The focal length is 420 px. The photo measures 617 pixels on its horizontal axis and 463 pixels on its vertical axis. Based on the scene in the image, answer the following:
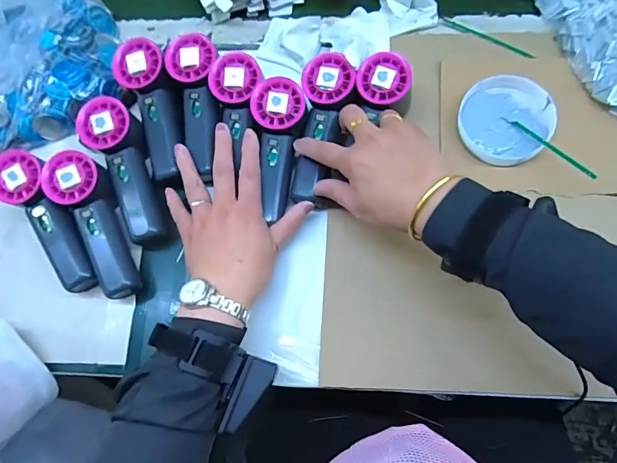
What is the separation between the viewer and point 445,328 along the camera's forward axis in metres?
0.417

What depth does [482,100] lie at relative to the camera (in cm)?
47.8

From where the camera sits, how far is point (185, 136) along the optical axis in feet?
1.632

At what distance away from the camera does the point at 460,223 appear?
1.010 ft

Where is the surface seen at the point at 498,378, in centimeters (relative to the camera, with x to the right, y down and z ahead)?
(19.1, 14.8, 38.6)

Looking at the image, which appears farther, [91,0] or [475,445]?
[91,0]

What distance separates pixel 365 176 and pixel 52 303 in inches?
14.36

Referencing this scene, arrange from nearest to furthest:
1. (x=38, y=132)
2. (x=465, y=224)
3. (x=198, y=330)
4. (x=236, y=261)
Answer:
(x=465, y=224), (x=198, y=330), (x=236, y=261), (x=38, y=132)

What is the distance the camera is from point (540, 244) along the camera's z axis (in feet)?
0.905

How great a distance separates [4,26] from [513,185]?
585 millimetres

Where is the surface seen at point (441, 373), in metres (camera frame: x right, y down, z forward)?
(0.138, 0.146, 0.402)

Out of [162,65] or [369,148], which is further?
[162,65]

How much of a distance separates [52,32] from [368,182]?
1.443 ft

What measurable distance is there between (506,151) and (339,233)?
0.202m

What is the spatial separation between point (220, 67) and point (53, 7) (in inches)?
9.35

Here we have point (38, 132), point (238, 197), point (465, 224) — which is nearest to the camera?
point (465, 224)

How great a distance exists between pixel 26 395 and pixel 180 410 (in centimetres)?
20.3

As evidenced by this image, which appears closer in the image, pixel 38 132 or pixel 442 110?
pixel 442 110

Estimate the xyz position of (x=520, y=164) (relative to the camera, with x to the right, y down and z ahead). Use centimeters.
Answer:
(23.1, -7.0, 44.3)

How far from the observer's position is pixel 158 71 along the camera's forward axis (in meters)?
0.510

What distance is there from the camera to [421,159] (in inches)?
13.94

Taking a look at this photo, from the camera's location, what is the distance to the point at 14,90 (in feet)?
1.783

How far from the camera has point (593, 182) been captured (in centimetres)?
42.6
